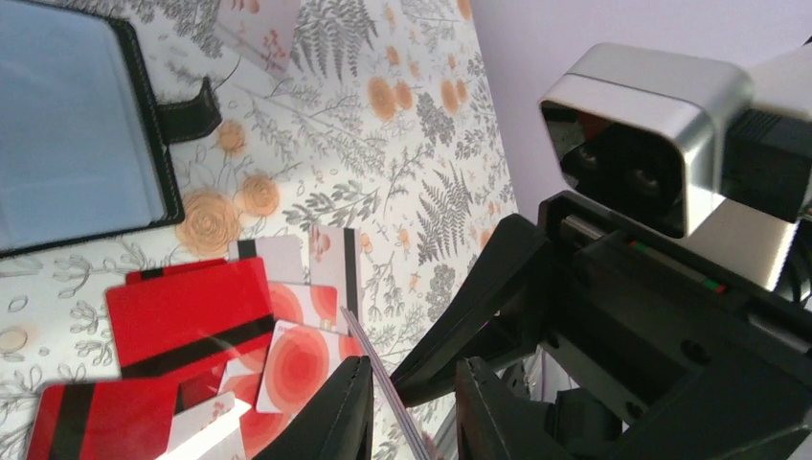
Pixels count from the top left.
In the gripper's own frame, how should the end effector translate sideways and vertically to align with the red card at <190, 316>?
left: 11.8 cm and down: 6.2 cm
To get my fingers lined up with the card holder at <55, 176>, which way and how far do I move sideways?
left: 14.7 cm
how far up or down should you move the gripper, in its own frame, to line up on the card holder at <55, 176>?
up: 2.0 cm
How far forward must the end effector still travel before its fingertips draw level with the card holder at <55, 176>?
8.7 cm
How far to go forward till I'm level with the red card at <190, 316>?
10.4 cm
